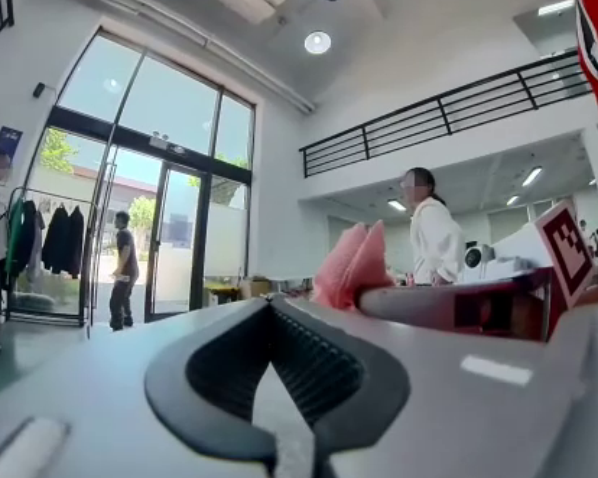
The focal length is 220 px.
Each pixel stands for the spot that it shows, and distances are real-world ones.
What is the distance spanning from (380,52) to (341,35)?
1053 millimetres

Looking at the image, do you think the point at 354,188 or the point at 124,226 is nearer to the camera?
the point at 124,226

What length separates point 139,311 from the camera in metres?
2.666

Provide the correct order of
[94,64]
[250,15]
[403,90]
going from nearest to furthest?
[94,64], [250,15], [403,90]

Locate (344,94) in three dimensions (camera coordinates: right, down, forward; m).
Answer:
(1.201, -3.421, 4.527)

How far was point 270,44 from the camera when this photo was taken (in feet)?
12.812

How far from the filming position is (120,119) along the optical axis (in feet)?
7.486

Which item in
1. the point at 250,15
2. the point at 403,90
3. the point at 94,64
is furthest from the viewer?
the point at 403,90

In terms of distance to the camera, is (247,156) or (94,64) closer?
(94,64)

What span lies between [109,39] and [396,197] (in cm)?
704.1

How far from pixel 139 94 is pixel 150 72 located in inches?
22.28

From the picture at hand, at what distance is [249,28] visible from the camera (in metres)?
3.363

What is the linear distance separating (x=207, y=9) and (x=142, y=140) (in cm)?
330.4

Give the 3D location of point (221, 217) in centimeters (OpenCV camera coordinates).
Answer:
(-140.1, -37.0, 379.1)

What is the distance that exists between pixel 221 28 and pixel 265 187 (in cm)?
369.1

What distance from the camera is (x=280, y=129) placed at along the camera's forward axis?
15.372ft

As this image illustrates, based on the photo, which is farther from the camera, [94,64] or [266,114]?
[266,114]

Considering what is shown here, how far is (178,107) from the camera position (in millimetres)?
3061

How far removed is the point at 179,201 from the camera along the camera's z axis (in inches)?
123.60

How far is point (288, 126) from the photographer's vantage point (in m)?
4.884

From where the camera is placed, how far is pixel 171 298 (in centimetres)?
301.8

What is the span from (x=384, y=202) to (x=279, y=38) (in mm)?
5139

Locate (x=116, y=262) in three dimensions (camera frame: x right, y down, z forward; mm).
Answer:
(-2509, 437, 2470)
